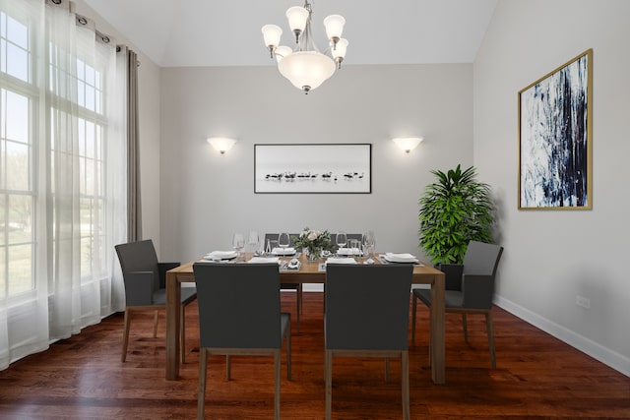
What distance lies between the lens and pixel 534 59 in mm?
3170

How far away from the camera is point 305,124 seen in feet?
14.1

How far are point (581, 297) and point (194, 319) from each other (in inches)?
138

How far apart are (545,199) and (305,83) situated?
2450 mm

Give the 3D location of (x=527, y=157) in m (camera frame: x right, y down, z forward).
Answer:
(2.16, -0.53, 3.28)

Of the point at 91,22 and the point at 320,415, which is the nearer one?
the point at 320,415

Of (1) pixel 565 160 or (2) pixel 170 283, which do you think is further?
(1) pixel 565 160

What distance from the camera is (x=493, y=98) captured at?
383cm

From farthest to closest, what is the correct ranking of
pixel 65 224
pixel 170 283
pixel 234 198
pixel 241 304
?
pixel 234 198
pixel 65 224
pixel 170 283
pixel 241 304

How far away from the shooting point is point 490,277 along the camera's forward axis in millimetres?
2289

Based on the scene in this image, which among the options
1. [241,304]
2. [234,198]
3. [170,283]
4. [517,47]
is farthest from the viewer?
[234,198]

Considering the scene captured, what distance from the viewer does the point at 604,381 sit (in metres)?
2.13

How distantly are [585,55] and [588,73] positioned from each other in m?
0.16

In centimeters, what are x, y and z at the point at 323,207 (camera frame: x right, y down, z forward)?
(11, -4, 430)

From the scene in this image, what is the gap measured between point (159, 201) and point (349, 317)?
3568mm

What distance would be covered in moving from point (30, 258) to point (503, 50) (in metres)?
4.96

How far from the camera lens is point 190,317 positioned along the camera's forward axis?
133 inches

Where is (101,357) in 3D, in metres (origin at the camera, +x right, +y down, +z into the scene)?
(-1.62, 1.12, 2.44)

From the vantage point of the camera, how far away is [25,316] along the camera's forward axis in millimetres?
2404

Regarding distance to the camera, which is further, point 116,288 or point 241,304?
point 116,288

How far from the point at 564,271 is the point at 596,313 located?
1.35 feet

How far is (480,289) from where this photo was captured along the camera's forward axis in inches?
90.2

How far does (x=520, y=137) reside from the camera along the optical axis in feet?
11.1
